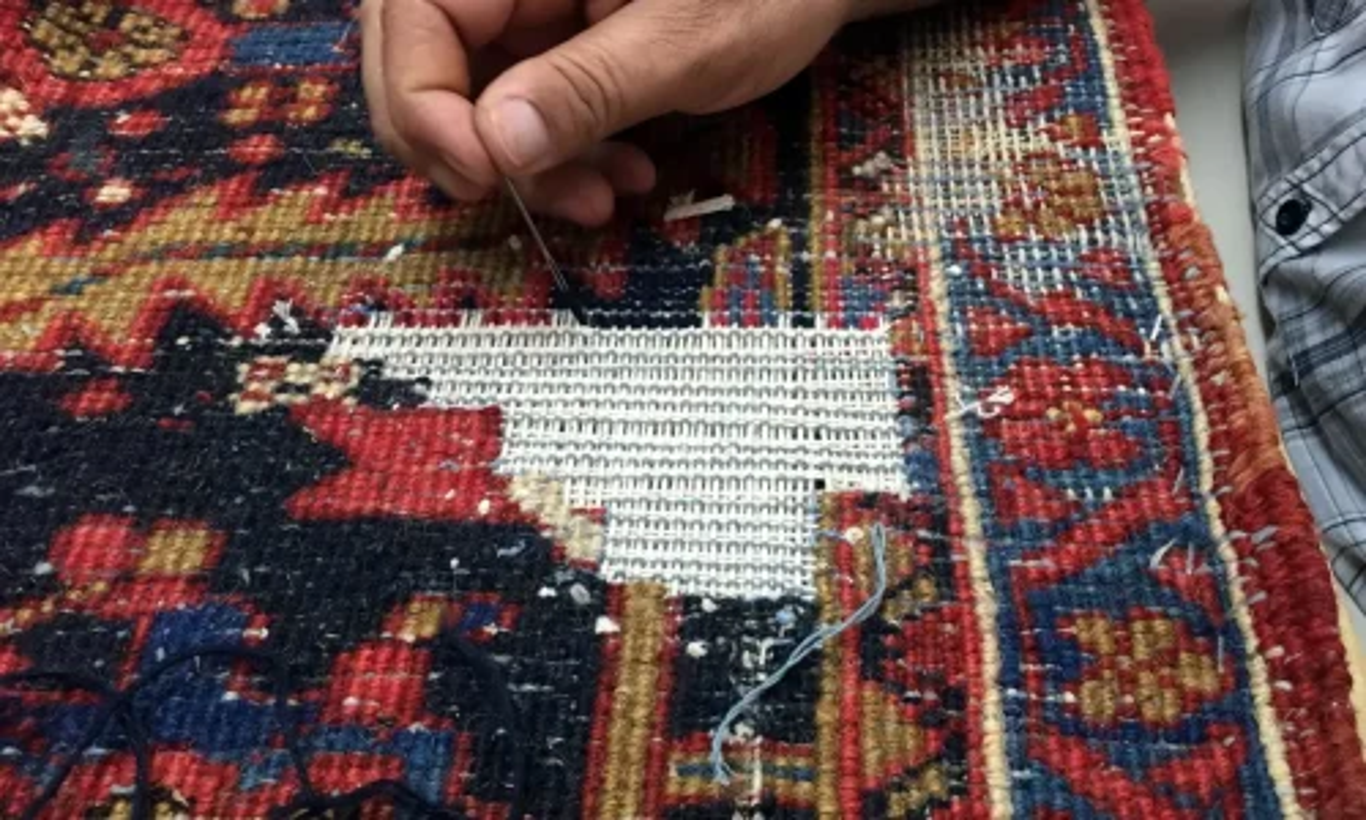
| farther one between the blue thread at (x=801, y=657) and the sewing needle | the sewing needle |
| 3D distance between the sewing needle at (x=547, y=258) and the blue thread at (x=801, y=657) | 14 cm |
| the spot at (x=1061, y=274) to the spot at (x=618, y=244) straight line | 12 cm |
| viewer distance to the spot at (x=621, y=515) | 47 cm |
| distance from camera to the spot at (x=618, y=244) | 53 cm |
